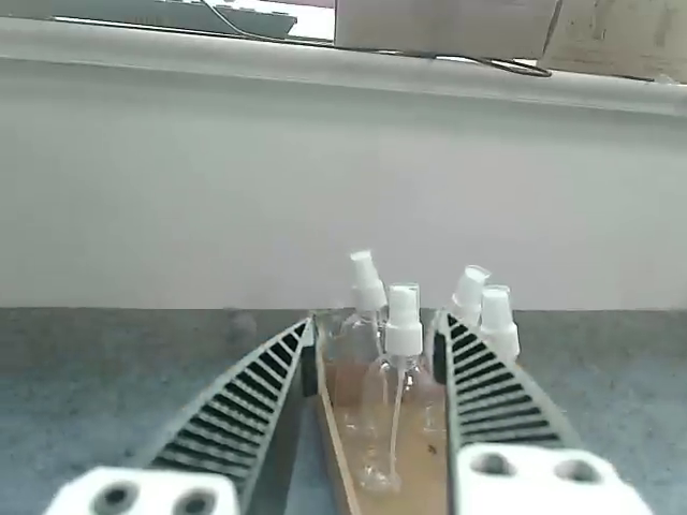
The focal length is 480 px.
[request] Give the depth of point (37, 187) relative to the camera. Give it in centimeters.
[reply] 44.7 cm, roughly.
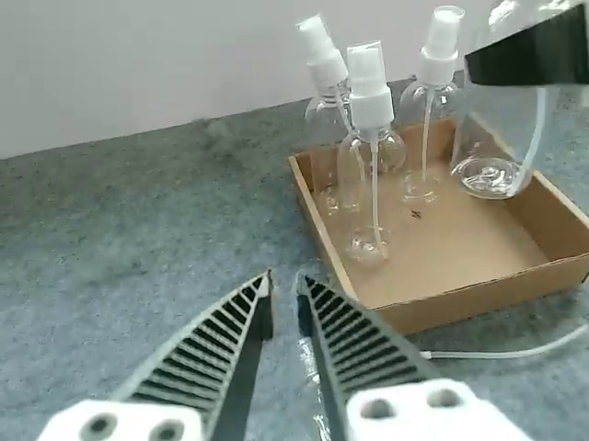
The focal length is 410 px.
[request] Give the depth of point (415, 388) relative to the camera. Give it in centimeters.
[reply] 7.9 cm, roughly.
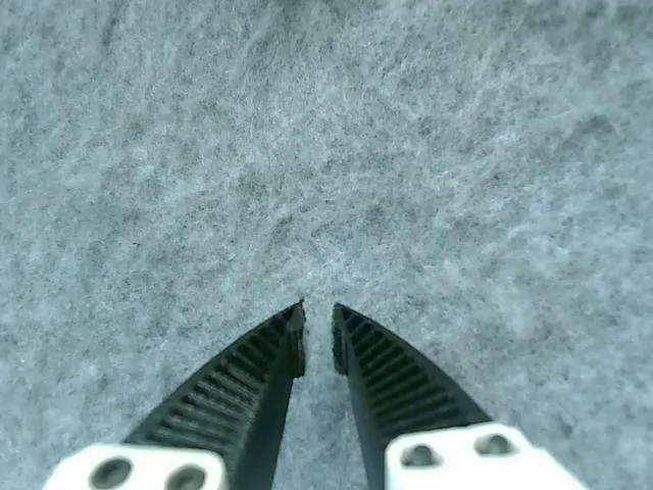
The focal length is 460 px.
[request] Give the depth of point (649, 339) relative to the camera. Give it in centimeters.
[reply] 11.5 cm, roughly.
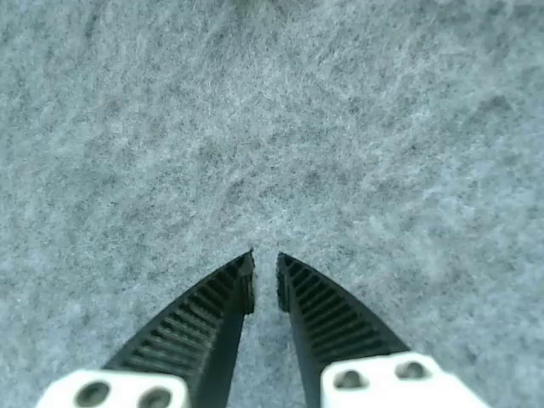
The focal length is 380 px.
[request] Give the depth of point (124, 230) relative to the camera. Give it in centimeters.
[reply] 15.4 cm, roughly.
